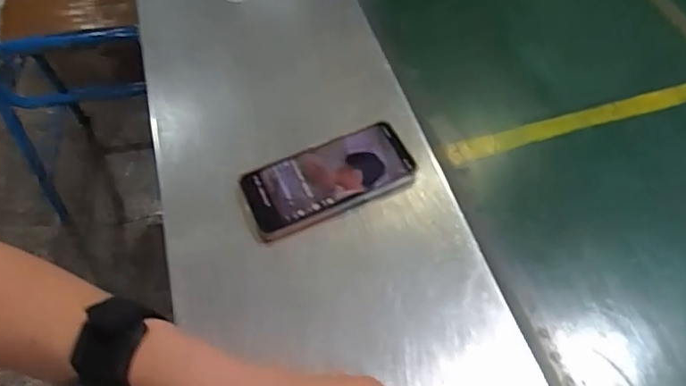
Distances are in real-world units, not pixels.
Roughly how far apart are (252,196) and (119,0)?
2.412ft

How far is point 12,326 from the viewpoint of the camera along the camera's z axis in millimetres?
306

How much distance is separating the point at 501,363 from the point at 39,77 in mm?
1215

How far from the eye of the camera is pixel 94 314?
11.84 inches

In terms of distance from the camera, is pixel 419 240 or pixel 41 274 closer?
pixel 41 274

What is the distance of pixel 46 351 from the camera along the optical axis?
0.31 metres

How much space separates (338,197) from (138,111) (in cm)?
103.7

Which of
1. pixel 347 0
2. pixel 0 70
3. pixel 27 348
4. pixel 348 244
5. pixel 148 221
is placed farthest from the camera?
pixel 148 221

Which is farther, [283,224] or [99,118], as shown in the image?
[99,118]

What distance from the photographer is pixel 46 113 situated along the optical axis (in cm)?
147.4

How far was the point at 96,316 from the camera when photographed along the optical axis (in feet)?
0.99

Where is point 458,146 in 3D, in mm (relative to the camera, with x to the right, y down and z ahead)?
(119, -47, 574)

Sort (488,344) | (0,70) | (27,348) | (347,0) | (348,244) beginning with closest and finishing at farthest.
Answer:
1. (27,348)
2. (488,344)
3. (348,244)
4. (347,0)
5. (0,70)

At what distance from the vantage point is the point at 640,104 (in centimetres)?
60.6

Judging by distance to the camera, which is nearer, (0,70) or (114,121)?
(0,70)

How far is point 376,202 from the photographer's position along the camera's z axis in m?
0.51

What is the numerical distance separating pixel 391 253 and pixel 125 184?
1.05m

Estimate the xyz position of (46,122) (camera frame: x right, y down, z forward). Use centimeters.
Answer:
(-80.5, -19.0, 147.9)

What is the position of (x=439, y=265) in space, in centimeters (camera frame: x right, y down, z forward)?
(8.4, 6.3, 48.5)

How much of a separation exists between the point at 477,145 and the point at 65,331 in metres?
0.42

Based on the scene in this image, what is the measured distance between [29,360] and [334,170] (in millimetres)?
306

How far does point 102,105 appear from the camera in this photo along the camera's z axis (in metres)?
1.38

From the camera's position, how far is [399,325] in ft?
1.58
